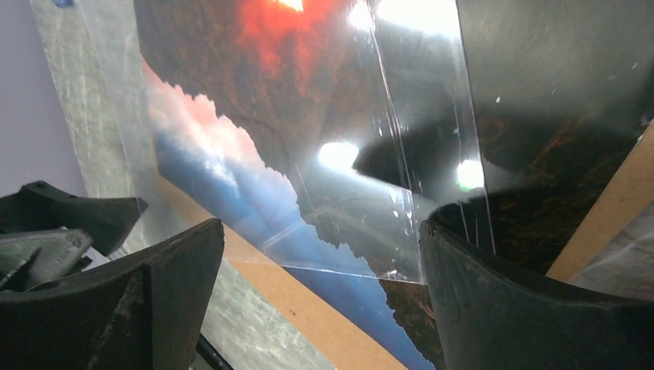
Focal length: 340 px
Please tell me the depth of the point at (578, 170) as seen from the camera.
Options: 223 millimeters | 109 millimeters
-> 109 millimeters
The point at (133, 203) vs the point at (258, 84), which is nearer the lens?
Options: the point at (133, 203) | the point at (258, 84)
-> the point at (258, 84)
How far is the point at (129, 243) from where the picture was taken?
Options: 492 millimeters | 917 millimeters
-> 492 millimeters
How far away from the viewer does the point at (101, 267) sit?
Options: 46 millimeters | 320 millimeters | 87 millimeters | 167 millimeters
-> 87 millimeters
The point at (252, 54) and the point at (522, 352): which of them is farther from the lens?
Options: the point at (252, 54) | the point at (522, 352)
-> the point at (252, 54)
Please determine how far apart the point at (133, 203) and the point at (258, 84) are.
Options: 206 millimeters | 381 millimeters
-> 206 millimeters
